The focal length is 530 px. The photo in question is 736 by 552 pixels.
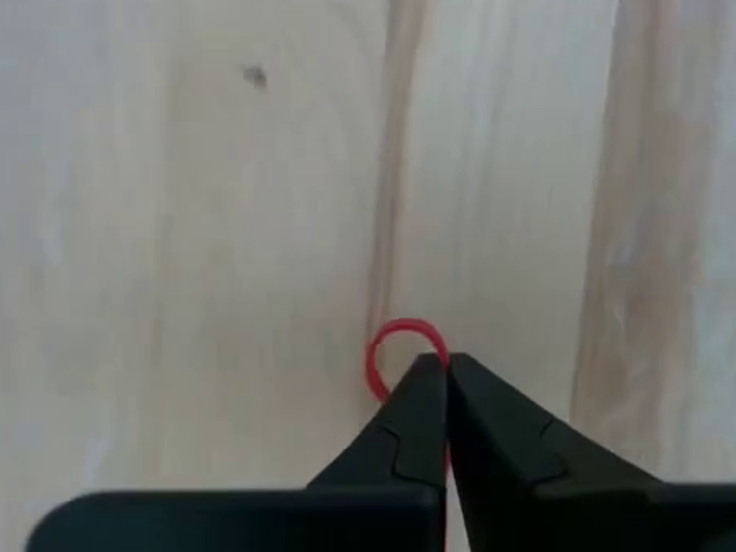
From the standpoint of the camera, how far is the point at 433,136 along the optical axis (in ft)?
0.36

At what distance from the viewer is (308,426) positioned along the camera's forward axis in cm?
11.9

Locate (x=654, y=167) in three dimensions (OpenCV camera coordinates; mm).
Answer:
(60, -23, 109)

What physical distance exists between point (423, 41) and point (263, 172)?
0.04m

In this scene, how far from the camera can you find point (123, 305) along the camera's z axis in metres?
0.12

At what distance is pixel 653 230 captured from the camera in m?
0.11

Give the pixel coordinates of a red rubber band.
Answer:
[405,333]

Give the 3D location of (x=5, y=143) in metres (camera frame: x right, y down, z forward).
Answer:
(-0.077, -0.028, 0.116)

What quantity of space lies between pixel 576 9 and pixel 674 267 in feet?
0.19

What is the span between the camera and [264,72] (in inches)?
4.37

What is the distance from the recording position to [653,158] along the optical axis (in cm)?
10.8

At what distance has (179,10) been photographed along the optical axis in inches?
4.35

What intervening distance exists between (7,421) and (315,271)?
0.08 metres

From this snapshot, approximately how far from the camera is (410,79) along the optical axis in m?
0.11

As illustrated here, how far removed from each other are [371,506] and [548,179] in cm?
9.2
